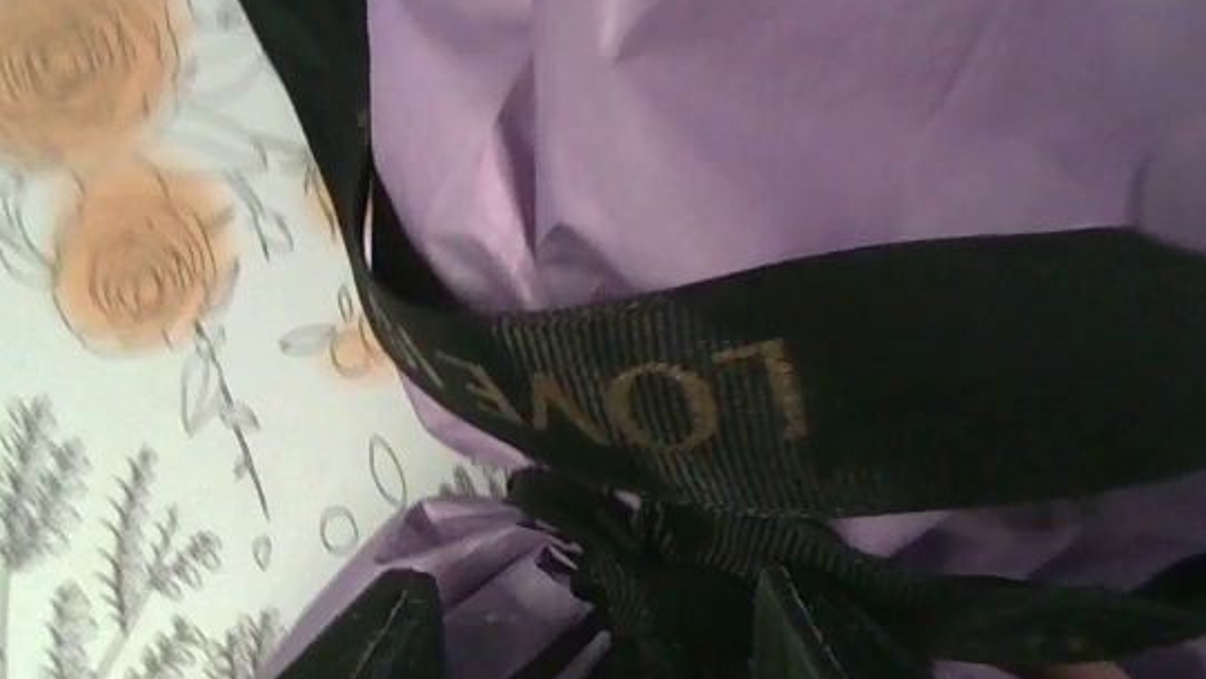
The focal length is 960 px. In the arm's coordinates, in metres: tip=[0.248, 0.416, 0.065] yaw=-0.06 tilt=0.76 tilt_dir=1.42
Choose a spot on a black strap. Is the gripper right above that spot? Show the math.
Black strap: at (957, 424)
Where the gripper would land: (600, 613)
Offset right in the image ≈ 0.030 m
Offset up in the image ≈ 0.017 m
Image right, in the arm's axes = (cos(yaw), sin(yaw)) = (cos(-0.06), sin(-0.06)) = (0.998, -0.060)
Image up, in the arm's axes = (-sin(yaw), cos(yaw)) = (0.060, 0.998)
Move = offset right × image right + offset up × image up = 0.030 × (0.998, -0.060) + 0.017 × (0.060, 0.998) = (0.031, 0.015) m
Goal = tip + move = (0.248, 0.416) + (0.031, 0.015) = (0.279, 0.431) m
Distance to move = √(0.031² + 0.015²) = 0.034 m
Lined up (within 0.02 m)? 0.034 ≥ 0.02, so no
